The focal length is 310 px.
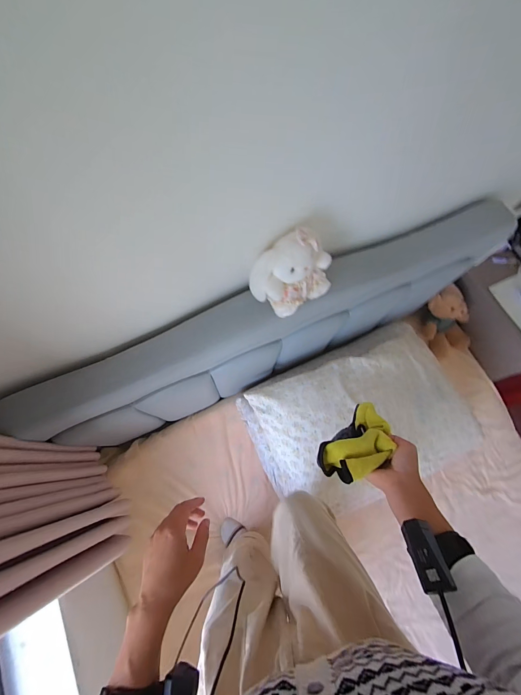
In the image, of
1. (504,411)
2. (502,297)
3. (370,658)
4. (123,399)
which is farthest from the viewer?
(504,411)

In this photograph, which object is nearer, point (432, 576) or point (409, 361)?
point (432, 576)

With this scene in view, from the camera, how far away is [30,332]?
65.2cm

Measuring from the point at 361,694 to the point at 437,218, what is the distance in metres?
0.96

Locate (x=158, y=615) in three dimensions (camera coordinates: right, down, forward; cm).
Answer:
(-11.4, 29.8, 33.9)

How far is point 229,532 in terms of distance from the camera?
3.568ft

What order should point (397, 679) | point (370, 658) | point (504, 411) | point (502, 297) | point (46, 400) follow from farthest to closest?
point (504, 411) > point (502, 297) > point (46, 400) > point (370, 658) > point (397, 679)

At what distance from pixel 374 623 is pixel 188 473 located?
30.21 inches

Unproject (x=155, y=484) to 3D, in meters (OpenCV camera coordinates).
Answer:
(-0.363, 0.471, 1.050)

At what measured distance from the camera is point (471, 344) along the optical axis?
4.075ft

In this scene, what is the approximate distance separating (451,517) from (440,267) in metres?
0.85

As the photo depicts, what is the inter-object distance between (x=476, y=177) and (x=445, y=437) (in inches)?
31.66

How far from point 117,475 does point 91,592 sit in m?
0.32

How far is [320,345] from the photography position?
104.0 cm

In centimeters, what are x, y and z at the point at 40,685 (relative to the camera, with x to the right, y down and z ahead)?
(-46.4, 71.3, 62.9)

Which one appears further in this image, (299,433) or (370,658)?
(299,433)

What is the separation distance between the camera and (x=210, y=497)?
1.09 m

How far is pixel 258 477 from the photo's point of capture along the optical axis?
111.8cm

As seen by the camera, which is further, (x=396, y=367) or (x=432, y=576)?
(x=396, y=367)

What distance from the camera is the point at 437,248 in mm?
880

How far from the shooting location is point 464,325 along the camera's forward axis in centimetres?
124.1

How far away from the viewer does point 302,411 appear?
90.6 cm

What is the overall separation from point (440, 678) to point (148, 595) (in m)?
0.28
